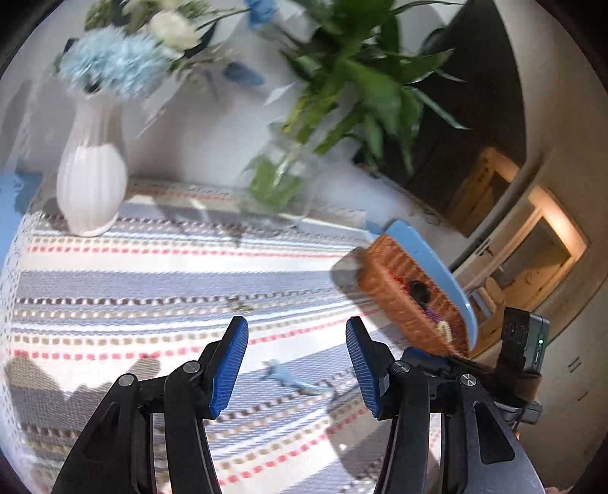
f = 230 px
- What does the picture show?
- A black gripper with blue finger pads reaches over a striped cloth that holds a white vase of flowers, a glass vase with a green plant, a small blue lizard-like object and a wicker basket.
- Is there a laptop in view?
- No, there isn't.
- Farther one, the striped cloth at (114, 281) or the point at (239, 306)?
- That would be the point at (239, 306).
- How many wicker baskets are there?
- One.
